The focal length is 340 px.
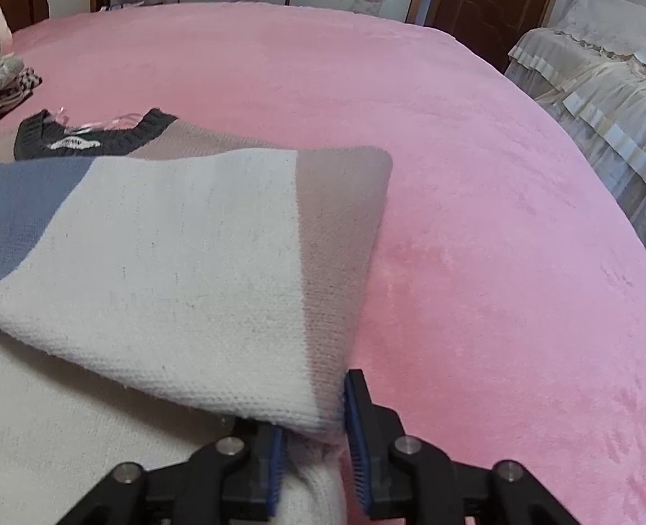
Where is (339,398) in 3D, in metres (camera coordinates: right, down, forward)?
(0.005, 0.041, 0.097)

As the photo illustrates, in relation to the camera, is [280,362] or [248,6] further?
[248,6]

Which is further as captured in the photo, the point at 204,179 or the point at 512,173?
the point at 512,173

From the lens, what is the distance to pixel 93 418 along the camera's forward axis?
0.293ft

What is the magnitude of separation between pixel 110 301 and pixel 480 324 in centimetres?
17.1

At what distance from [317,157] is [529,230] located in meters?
0.167

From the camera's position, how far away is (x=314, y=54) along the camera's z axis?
0.457 meters

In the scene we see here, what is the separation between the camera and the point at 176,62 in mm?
383

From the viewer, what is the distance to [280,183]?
0.545 feet

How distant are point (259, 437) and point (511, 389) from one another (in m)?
0.126

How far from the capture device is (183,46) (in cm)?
46.2

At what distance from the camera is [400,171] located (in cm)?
24.1

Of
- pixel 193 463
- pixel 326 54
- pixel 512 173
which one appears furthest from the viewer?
pixel 326 54

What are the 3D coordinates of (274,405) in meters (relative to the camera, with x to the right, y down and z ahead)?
(-0.013, 0.039, 0.088)

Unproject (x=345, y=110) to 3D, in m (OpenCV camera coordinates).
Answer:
(0.021, -0.146, 0.303)

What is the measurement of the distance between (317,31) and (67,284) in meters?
0.745

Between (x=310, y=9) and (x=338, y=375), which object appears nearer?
(x=338, y=375)

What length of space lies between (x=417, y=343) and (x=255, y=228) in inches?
3.49

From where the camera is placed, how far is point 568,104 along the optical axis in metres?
0.894

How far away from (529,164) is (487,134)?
0.061m

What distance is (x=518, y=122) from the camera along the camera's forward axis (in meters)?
0.406

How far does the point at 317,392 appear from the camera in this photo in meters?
0.095

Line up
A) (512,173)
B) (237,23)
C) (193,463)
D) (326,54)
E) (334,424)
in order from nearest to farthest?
(193,463), (334,424), (512,173), (326,54), (237,23)
